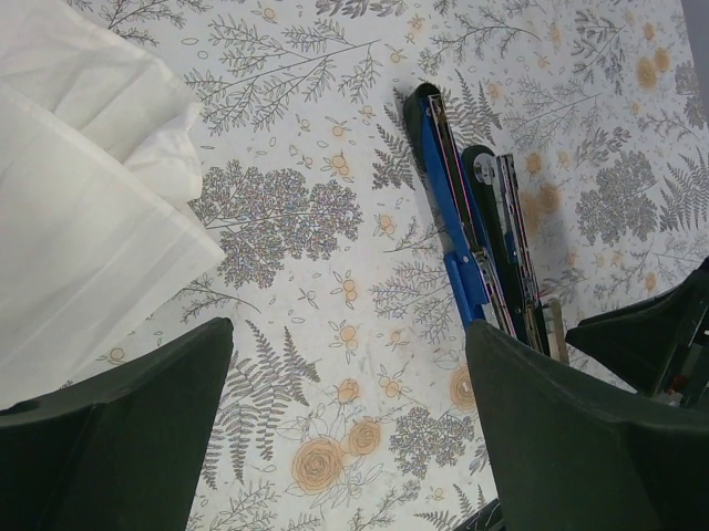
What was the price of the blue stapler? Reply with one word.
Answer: Unknown
Report the depth value at the white cloth located at (76, 199). Give it in centimeters. A rough figure will do. Number only.
Answer: 23
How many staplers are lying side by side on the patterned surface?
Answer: Two staplers
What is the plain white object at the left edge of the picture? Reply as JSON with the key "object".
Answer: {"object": "cloth"}
